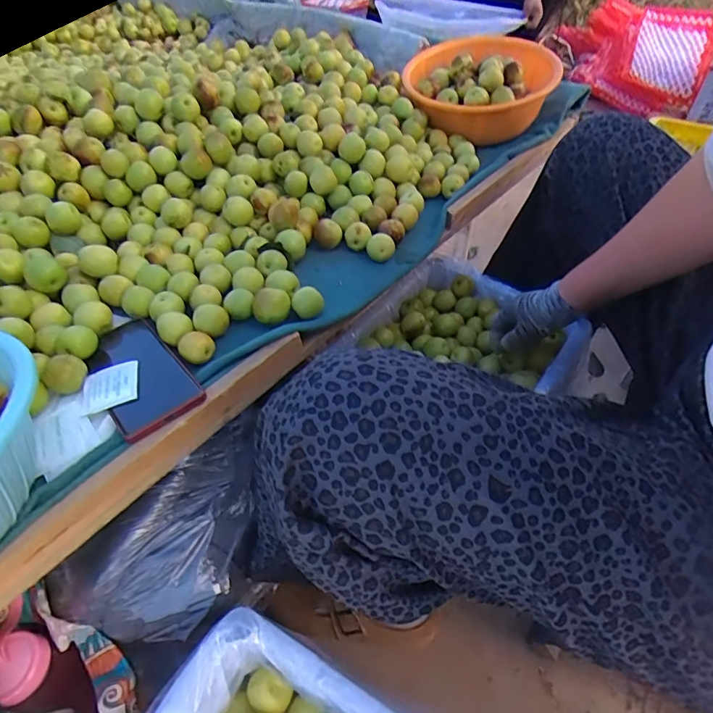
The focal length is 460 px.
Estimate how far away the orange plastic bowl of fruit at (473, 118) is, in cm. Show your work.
Endpoints: (401, 78), (562, 78)
Real span ≈ 29.1 cm
Span in the image = 562 - 401 = 161 px
Depth = focal length · real span / span in the image = 460 · 29.1 / 161 = 83.1 cm
